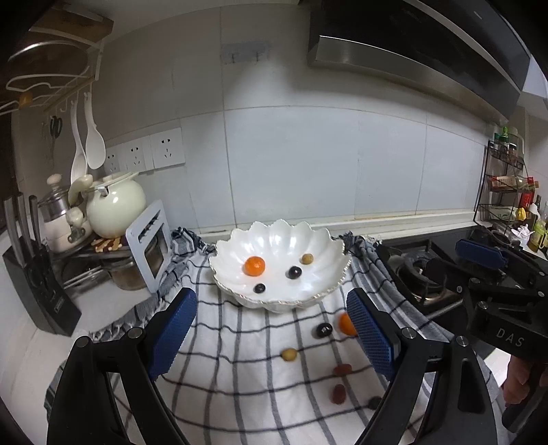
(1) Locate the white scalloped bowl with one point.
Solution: (x=322, y=246)
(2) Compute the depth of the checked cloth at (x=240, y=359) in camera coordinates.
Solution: About 28.1cm.
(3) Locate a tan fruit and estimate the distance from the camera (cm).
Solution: (x=288, y=354), 27.3cm
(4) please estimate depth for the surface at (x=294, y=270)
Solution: About 42.9cm.
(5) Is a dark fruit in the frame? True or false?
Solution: True.
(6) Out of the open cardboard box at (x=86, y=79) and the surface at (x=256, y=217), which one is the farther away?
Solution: No open cardboard box visible.
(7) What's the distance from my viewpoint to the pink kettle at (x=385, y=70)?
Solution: No pink kettle visible.
